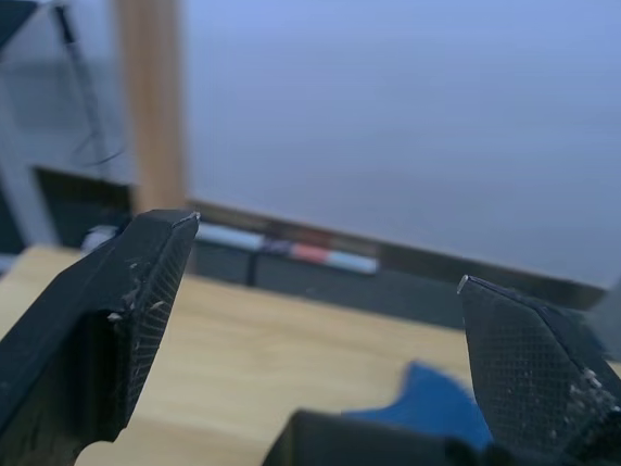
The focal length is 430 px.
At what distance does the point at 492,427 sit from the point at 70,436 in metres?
0.08

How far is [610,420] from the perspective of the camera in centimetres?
6.1

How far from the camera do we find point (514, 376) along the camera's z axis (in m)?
0.08

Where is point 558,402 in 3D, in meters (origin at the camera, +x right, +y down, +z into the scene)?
(0.040, 0.027, 0.068)

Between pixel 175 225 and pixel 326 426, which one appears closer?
pixel 326 426

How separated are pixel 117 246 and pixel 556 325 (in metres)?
0.08

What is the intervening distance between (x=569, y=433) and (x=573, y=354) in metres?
0.01

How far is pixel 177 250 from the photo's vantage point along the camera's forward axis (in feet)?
0.26

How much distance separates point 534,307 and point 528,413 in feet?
0.06

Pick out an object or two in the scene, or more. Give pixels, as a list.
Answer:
- blue sock [438,401]

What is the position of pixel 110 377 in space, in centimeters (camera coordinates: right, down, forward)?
(-3.2, 2.3, 6.7)

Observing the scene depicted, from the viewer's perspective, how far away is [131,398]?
69 mm

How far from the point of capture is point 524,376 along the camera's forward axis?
0.08 meters

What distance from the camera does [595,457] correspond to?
0.06m

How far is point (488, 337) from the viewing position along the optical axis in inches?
3.52

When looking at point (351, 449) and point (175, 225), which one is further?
point (175, 225)

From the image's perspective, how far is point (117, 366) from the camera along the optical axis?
66mm
